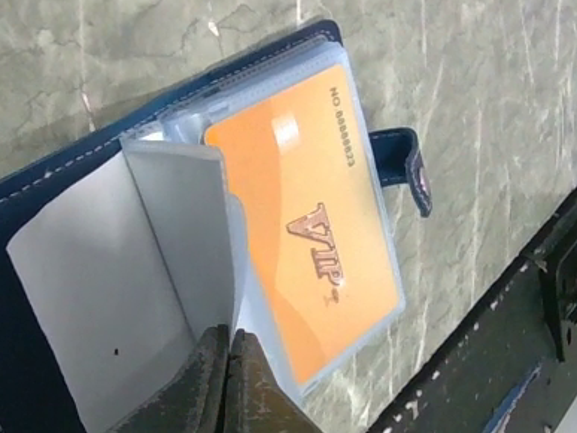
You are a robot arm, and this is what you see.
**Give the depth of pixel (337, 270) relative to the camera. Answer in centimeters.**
About 20.6 centimetres

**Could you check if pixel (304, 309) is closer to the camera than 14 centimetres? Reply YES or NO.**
NO

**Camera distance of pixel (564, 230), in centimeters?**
About 39.6 centimetres

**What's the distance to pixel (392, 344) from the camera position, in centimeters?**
About 26.4 centimetres

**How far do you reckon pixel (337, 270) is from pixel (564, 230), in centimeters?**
About 24.3 centimetres

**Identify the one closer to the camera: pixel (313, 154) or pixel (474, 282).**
Pixel (313, 154)

